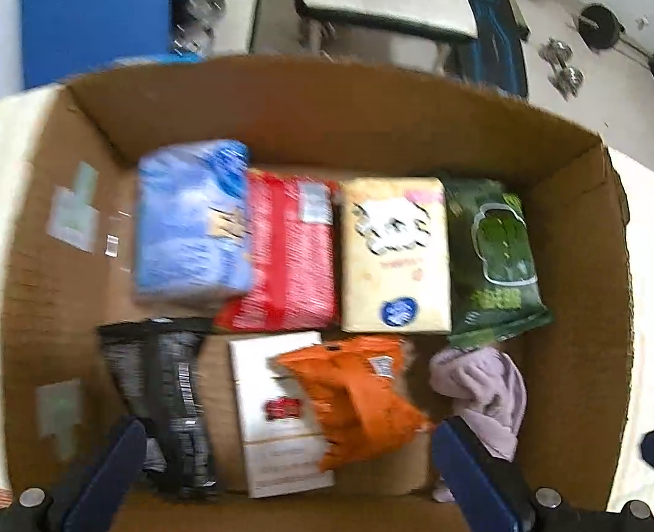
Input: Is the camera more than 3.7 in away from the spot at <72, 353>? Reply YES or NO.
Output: YES
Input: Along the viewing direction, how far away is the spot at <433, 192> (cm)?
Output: about 21.6 cm
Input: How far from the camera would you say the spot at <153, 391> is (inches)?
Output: about 7.6 in
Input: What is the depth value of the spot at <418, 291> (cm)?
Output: about 20.7 cm
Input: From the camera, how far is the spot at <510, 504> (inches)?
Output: about 2.6 in
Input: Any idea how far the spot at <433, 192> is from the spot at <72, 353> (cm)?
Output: about 23.8 cm
